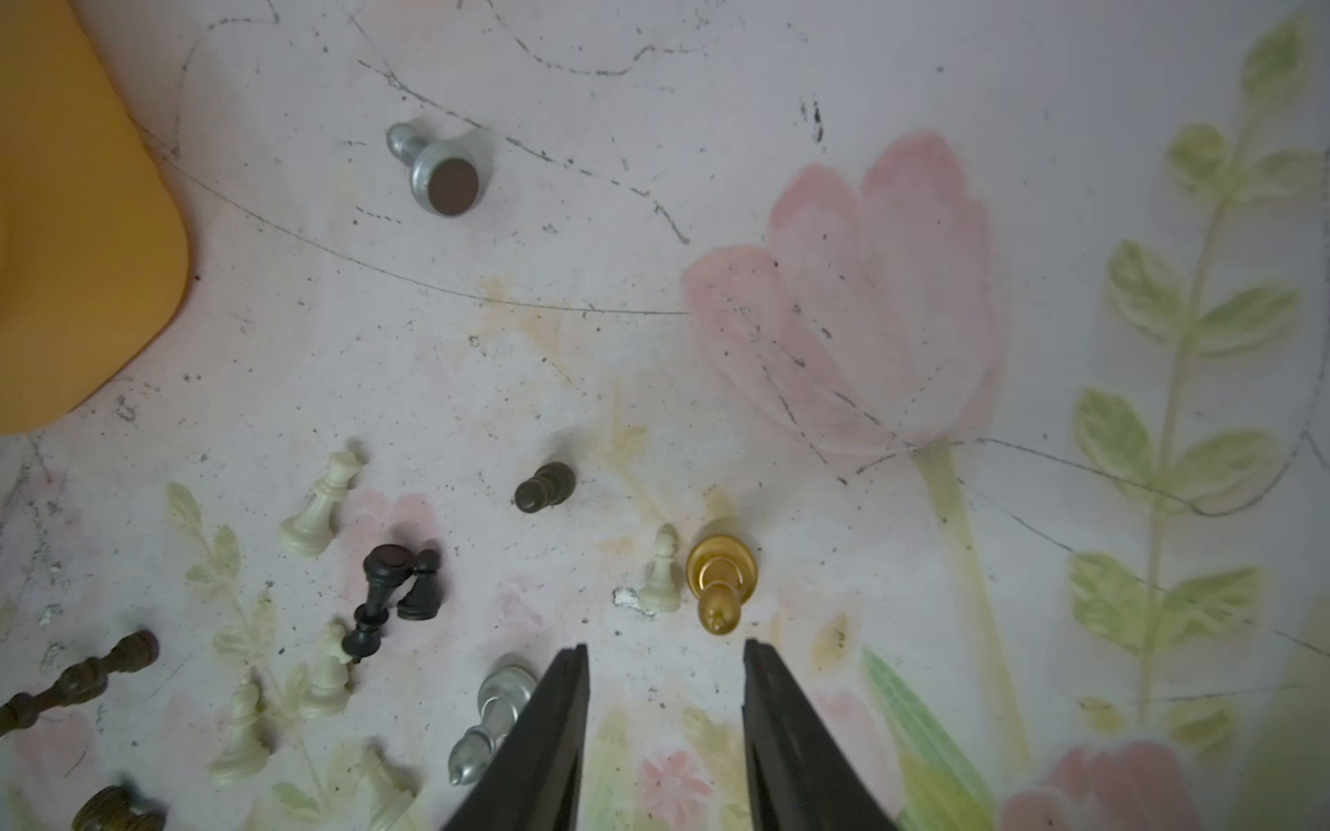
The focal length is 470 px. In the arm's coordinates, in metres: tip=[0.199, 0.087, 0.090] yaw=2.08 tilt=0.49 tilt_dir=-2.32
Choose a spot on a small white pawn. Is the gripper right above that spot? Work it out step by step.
Small white pawn: pixel (663, 573)
Spot straight below the gripper: (693, 558)
Gap right in the image ≈ -0.011 m
Gap up in the image ≈ -0.006 m
Image right, in the arm's axes = (cos(yaw), sin(yaw)) = (cos(2.08), sin(2.08)) = (-0.487, 0.873)
Image up, in the arm's axes = (-sin(yaw), cos(yaw)) = (-0.873, -0.487)
Move = gap right * image right + gap up * image up = -0.011 * (-0.487, 0.873) + (-0.006) * (-0.873, -0.487) = (0.011, -0.007) m
New position = tip + move = (0.199, 0.087) + (0.011, -0.007) = (0.210, 0.080) m
Length of the move = sqrt(0.011^2 + (-0.007)^2) = 0.013 m
Lined up (within 0.02 m)? 0.013 < 0.02, so yes
